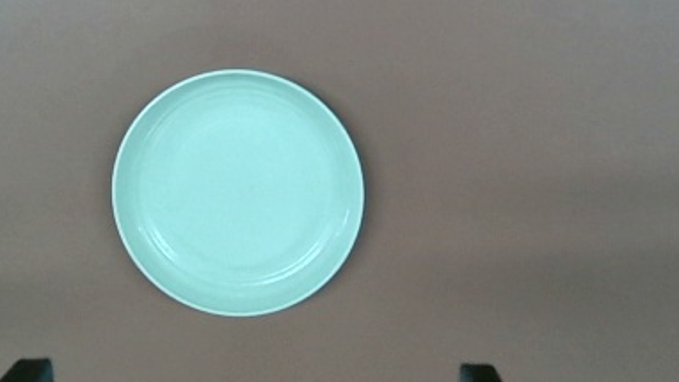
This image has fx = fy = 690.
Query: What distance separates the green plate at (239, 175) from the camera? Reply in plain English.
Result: Its depth is about 21.9 inches.
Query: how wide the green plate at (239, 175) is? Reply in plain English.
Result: About 7.8 inches.
